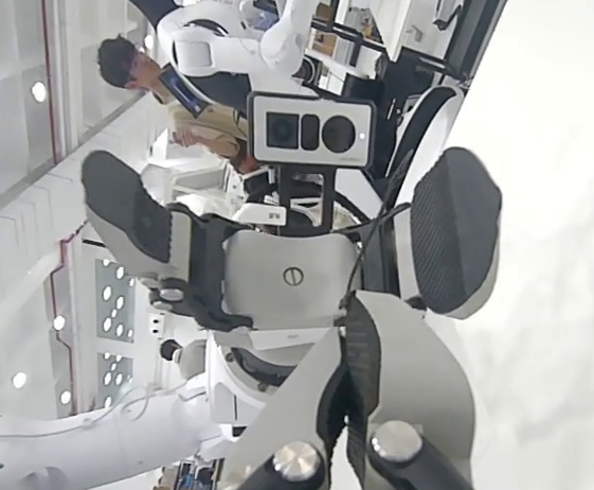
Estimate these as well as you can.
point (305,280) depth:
0.22m
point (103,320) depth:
5.82m
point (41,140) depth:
5.65m
